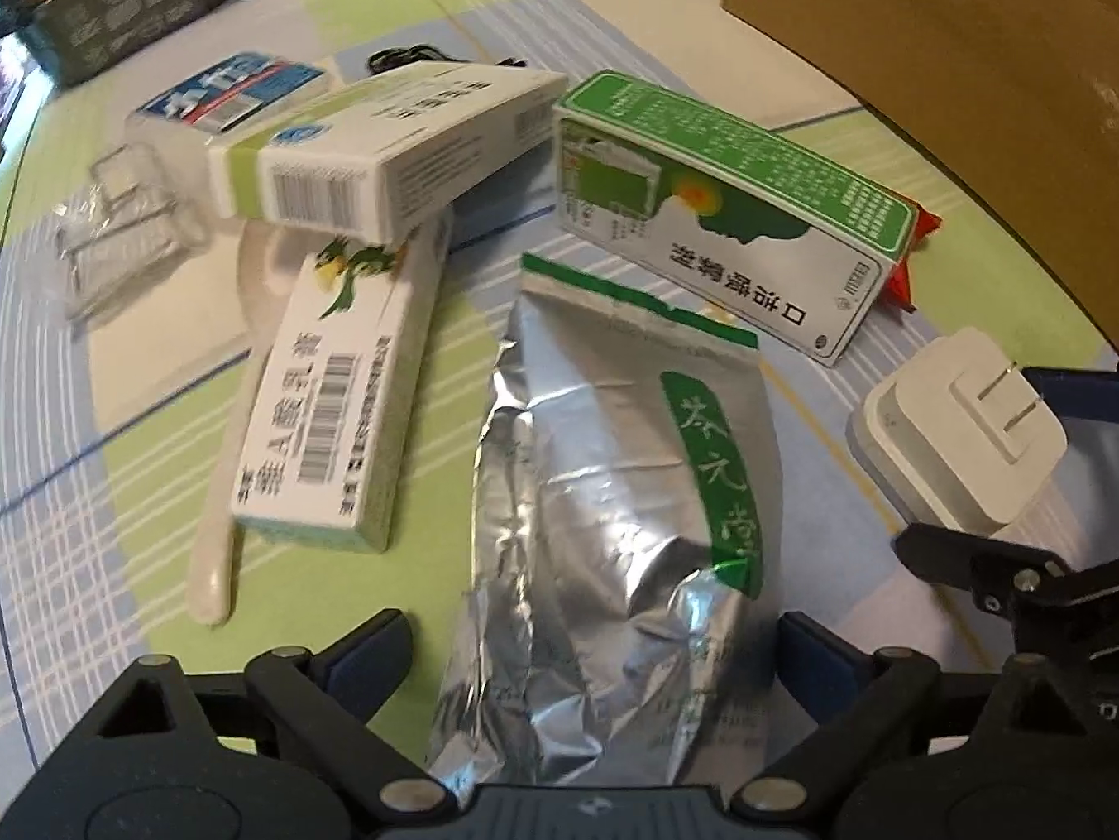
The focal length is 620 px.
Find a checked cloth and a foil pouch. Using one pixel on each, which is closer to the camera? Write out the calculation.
Checked cloth: at (69, 521), depth ≈ 15.8 cm
Foil pouch: at (606, 480), depth ≈ 13.1 cm
Comparison: 13.1 < 15.8
Answer: foil pouch
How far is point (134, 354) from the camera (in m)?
0.183
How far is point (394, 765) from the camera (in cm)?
6.5
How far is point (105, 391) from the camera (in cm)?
17.7
